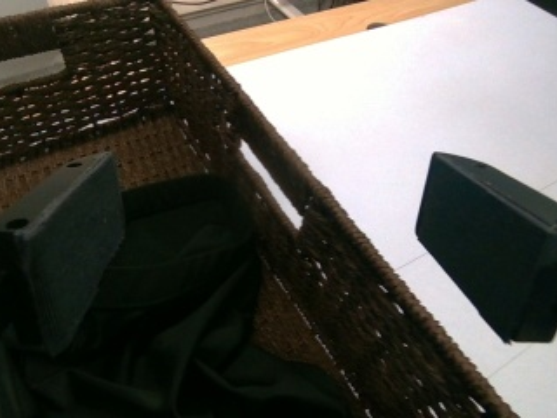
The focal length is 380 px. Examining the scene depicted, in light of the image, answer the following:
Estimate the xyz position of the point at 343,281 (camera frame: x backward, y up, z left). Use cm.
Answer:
(-20.0, -3.8, -3.3)

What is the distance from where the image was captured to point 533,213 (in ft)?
0.24

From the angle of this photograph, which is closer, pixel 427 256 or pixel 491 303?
pixel 491 303

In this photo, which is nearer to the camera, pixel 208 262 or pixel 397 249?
pixel 208 262

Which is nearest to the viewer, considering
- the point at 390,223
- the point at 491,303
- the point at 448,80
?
the point at 491,303

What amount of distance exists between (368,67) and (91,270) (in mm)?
462

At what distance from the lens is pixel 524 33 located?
576 mm

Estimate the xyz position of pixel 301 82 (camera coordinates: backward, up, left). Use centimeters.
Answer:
(-44.2, 14.6, -2.6)

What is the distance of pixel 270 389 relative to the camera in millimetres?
192

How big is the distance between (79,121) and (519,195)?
0.36 meters

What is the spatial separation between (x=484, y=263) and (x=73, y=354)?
224 millimetres

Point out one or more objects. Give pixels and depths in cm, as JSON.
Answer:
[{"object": "black cloth", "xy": [173, 340], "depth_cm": 20.7}]

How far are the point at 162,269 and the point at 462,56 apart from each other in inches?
19.56

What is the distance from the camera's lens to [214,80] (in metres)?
0.25

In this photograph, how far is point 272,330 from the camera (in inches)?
10.30

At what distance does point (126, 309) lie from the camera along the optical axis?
197mm

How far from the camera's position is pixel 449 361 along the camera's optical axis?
150 millimetres

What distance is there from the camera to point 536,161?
413 mm
